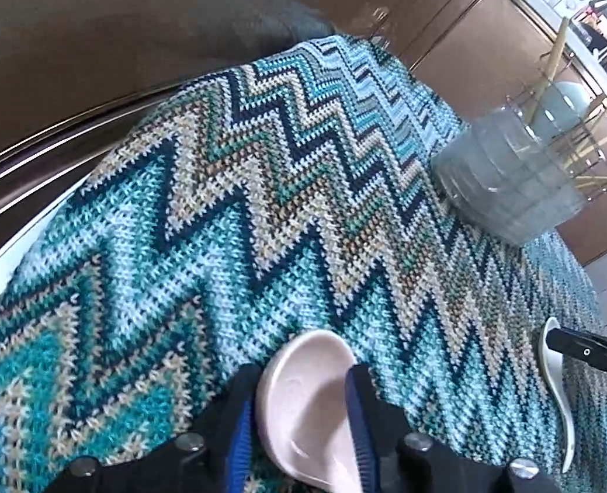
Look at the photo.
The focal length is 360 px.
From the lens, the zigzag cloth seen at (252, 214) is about 16 cm away.
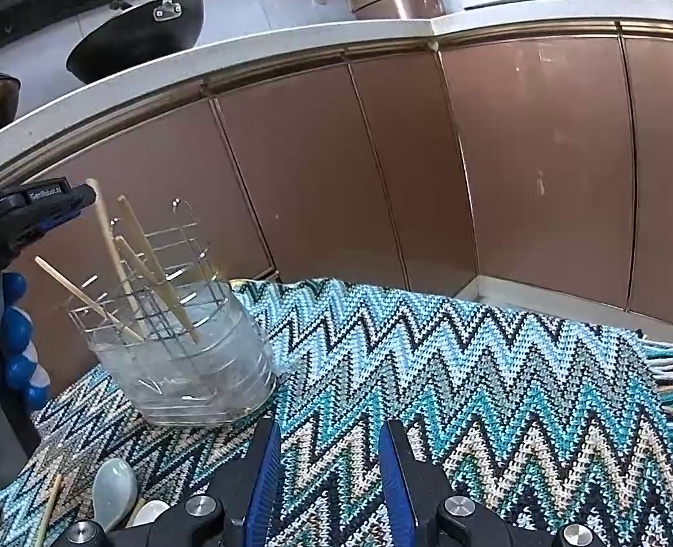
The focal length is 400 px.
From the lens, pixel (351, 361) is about 33 cm away.
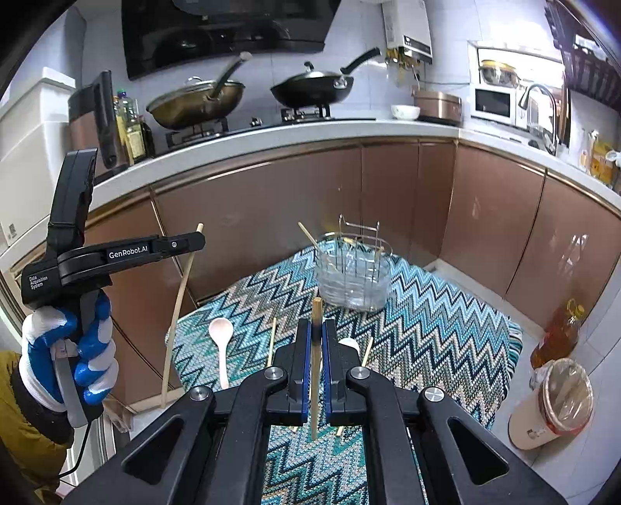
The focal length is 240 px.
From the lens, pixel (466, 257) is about 107 cm away.
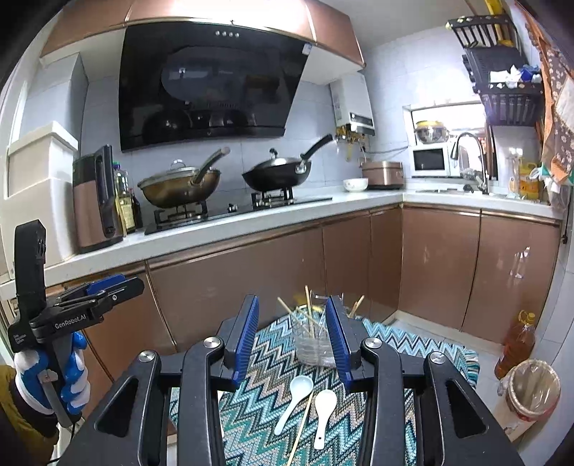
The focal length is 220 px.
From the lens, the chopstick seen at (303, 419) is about 32 cm away.
